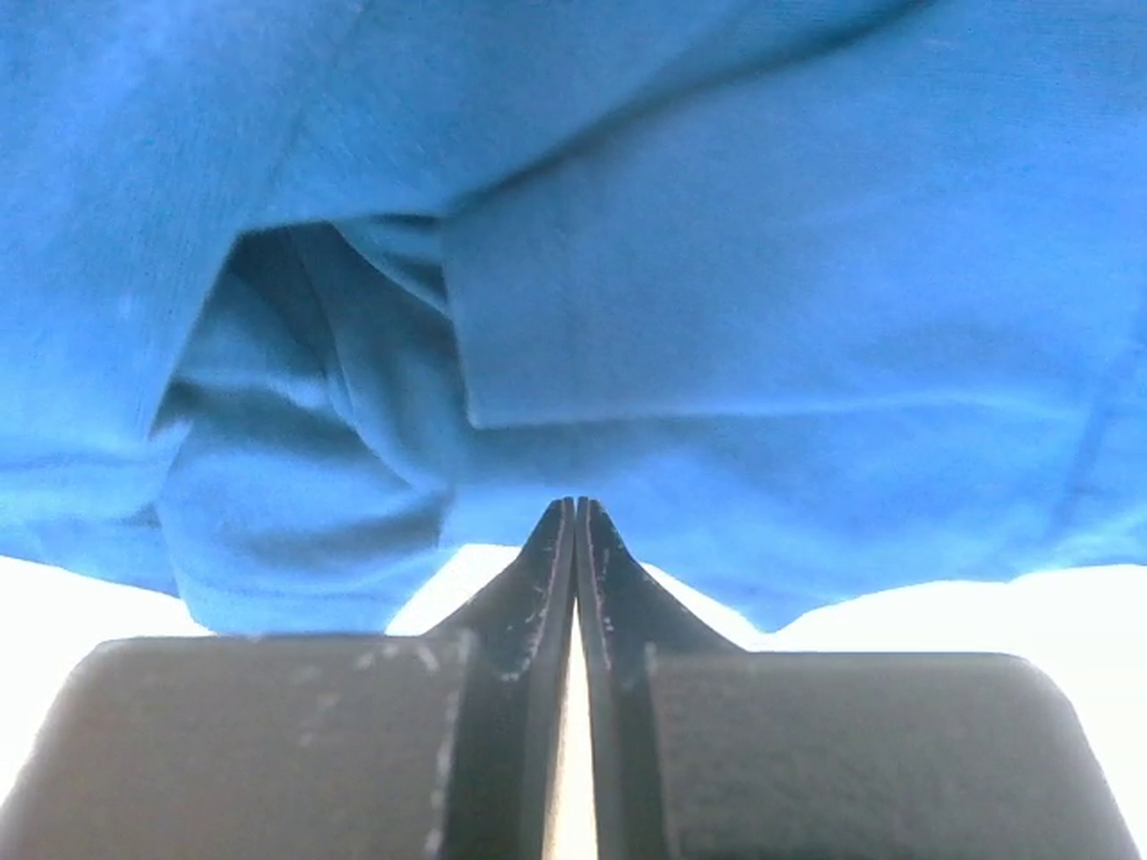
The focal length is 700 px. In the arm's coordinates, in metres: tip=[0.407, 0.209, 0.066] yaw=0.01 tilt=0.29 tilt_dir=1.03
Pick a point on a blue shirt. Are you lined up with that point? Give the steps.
Blue shirt: pixel (371, 276)
Spot straight below the gripper: (558, 471)
Gap right in the image: about -0.035 m
Gap up in the image: about 0.049 m
Image right, in the arm's axes = (cos(yaw), sin(yaw)) = (cos(0.01), sin(0.01)) = (1.000, 0.010)
Image up, in the arm's axes = (-sin(yaw), cos(yaw)) = (-0.010, 1.000)
Move = gap right * image right + gap up * image up = -0.035 * (1.000, 0.010) + 0.049 * (-0.010, 1.000) = (-0.035, 0.049) m
Goal = tip + move = (0.407, 0.209) + (-0.035, 0.049) = (0.372, 0.258) m
Distance to move = sqrt((-0.035)^2 + 0.049^2) = 0.060 m
Lined up (within 0.02 m)? 0.060 >= 0.02, so no
